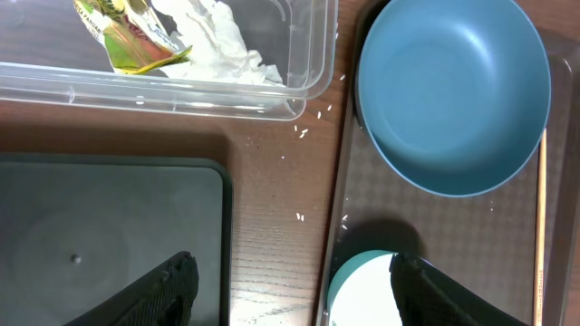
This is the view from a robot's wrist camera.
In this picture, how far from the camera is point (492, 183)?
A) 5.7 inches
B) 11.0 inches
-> B
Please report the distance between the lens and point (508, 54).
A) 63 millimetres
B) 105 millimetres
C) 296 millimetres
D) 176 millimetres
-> C
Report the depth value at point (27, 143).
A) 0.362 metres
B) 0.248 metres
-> B
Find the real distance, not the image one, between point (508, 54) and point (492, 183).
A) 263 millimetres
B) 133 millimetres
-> B
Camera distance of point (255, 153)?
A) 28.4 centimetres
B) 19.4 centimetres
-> A
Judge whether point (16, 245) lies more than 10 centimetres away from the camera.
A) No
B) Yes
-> B
